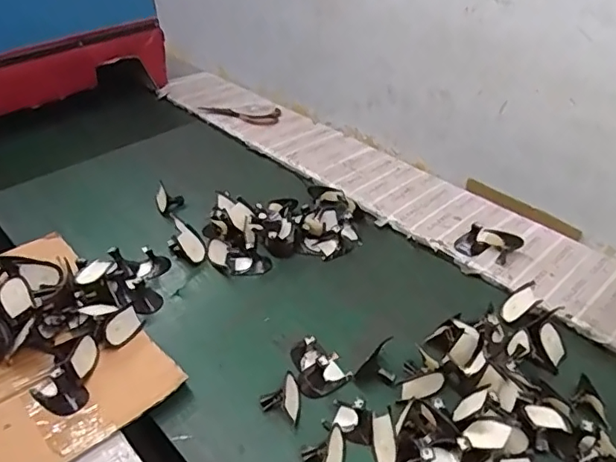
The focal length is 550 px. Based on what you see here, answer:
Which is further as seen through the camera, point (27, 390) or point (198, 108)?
point (198, 108)

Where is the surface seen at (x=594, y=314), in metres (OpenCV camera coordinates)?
(0.437, 0.128, 0.831)

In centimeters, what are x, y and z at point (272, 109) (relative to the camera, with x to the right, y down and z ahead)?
(-8.9, -31.0, 138.9)

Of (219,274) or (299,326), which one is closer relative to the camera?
(299,326)

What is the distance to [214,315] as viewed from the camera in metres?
0.87

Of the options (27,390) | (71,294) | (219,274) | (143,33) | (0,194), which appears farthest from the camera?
(143,33)

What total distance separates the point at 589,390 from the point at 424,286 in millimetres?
292

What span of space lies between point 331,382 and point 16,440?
15.84 inches

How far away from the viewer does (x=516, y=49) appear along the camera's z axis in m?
1.70

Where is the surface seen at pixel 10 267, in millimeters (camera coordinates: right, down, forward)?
(-453, 55, 832)

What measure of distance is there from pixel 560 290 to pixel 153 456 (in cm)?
65.8

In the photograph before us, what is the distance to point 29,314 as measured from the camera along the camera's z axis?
0.78 metres

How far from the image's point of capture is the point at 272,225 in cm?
96.4

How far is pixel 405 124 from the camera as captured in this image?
2107mm

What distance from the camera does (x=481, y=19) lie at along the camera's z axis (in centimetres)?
171.9

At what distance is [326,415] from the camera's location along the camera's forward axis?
72.2 cm

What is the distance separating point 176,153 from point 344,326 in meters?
0.68

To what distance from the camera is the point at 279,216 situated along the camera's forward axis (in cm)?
97.3

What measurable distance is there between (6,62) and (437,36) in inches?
50.70

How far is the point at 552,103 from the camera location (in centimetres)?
168.0

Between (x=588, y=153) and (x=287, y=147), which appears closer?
(x=287, y=147)

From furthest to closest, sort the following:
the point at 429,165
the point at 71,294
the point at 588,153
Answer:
the point at 429,165
the point at 588,153
the point at 71,294

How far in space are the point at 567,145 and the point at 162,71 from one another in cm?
122.1
